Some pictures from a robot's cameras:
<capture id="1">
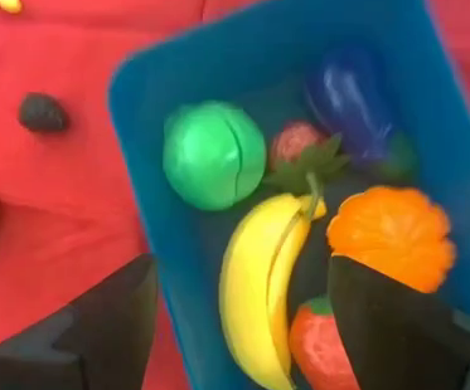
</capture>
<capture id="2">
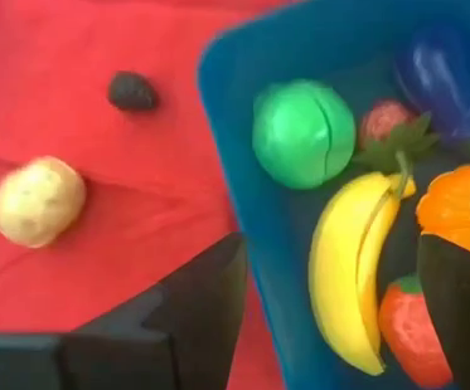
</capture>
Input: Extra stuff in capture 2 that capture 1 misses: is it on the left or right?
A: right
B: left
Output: B: left
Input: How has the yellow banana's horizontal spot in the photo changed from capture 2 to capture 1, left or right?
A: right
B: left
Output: B: left
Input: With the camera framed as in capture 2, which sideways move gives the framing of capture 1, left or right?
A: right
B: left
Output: A: right
